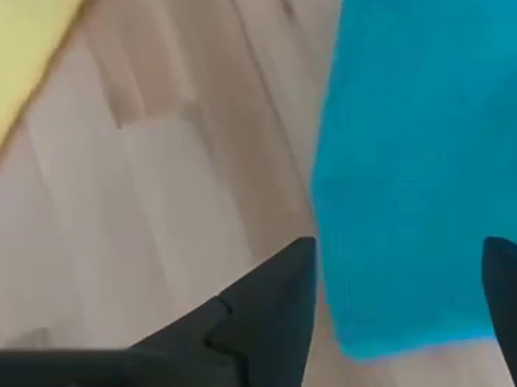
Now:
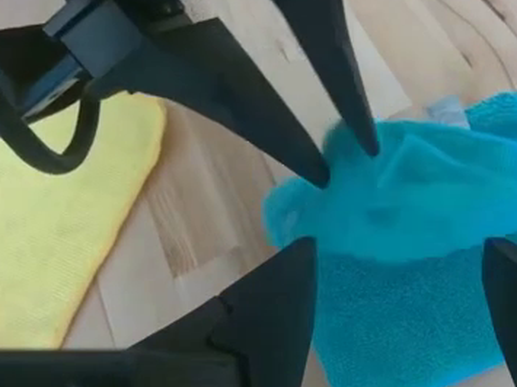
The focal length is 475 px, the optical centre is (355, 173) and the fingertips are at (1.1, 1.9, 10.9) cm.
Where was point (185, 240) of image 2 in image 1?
[131, 82]
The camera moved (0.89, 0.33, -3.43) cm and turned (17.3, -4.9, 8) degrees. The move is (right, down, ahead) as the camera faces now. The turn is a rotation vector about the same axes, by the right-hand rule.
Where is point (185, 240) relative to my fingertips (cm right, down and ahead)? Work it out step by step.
Match in image 1: (131, 82)
Lens distortion: small
Without the rotation = (131, 82) rotated by (-17.3, 4.9, -8) degrees = (179, 255)
Disparity in y = 255 - 240 = 15 px
Pixels from centre = 255 - 173 = 82 px
Depth = (focal length · move down - pixels from centre · move ahead) / disparity = (475 · 0.33 - 82 · (-3.43)) / 15 = (156.75 - (-281.26)) / 15 = 438.01 / 15 = 29.2 cm
Right of the camera = (x - centre x) · depth / focal length = (185 - 355) · 29.2 / 475 = -10.5 cm
Down from the camera = (y - centre y) · depth / focal length = (240 - 173) · 29.2 / 475 = 4.1 cm
Offset = (right, down, depth) - fingertips = (-10.5, 4.1, 29.2) - (1.1, 1.9, 10.9) = (-11.6, 2.2, 18.3) cm
Would the fingertips close on that exact spot? no
